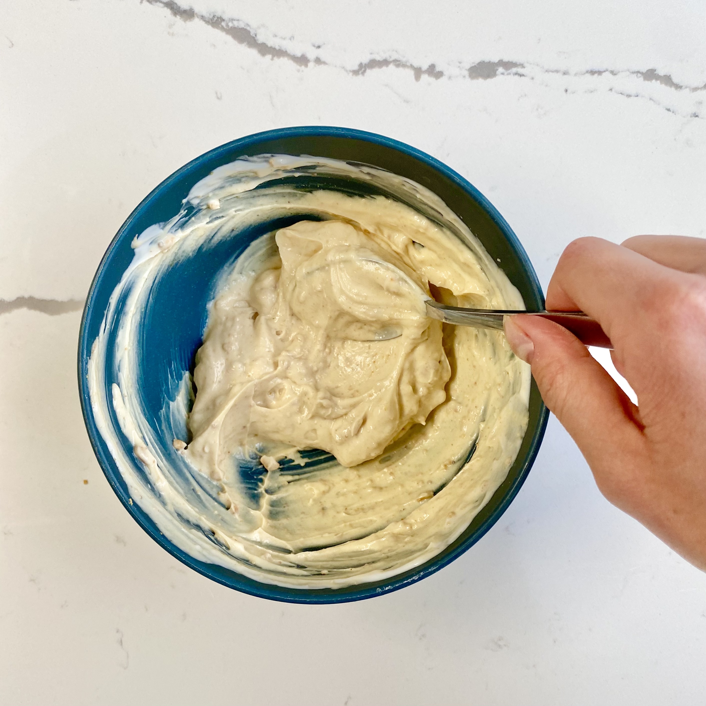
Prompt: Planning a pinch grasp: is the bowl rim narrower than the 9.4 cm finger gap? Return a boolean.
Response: false

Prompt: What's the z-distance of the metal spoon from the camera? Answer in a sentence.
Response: The camera is separated from the metal spoon by 24.6 cm.

